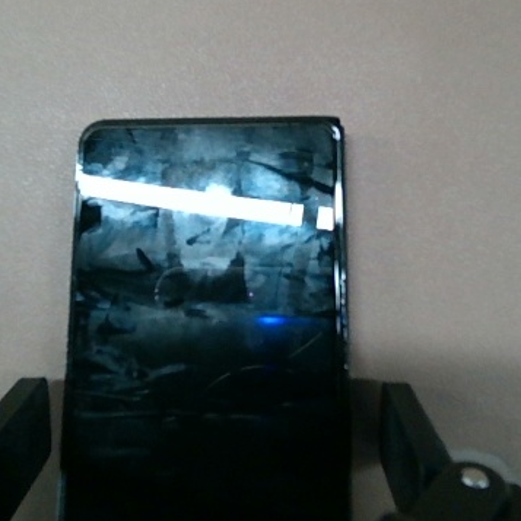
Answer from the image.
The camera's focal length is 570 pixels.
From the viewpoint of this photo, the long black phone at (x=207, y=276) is 149 mm away.
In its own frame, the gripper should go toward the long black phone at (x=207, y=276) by 2 mm left and 39 mm up.
